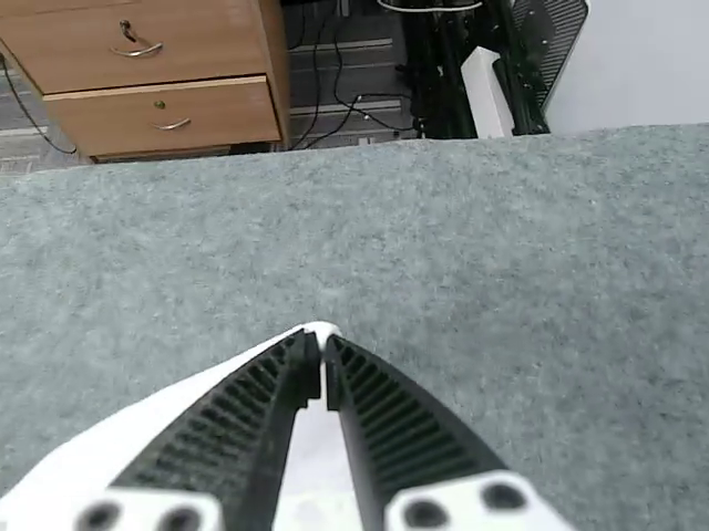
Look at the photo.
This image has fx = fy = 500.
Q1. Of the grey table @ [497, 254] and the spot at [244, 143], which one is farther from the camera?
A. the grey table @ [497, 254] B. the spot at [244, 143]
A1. B

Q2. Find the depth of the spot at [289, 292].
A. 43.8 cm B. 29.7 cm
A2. B

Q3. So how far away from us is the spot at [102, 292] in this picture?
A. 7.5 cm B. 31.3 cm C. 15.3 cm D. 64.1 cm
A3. B

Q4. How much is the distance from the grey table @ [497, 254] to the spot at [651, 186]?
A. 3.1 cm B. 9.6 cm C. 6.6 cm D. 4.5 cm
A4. B

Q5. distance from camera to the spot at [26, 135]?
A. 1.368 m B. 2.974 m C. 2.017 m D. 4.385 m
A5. A

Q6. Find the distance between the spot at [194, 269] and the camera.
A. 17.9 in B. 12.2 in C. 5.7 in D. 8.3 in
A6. B

